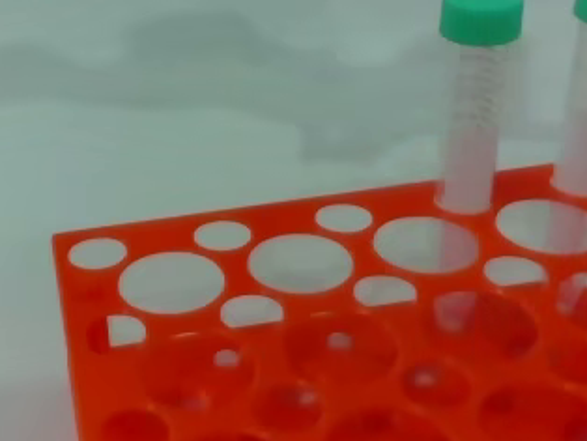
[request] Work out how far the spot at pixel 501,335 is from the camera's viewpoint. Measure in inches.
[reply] The depth is 12.0 in.
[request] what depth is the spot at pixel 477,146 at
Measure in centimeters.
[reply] Its depth is about 31.3 cm.
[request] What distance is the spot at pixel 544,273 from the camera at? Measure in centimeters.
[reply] 32.2 cm from the camera.
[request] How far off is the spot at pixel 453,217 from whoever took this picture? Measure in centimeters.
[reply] The depth is 32.4 cm.
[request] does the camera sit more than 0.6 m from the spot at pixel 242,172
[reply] no
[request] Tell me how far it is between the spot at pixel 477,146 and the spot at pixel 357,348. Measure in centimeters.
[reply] Close to 6.5 cm.
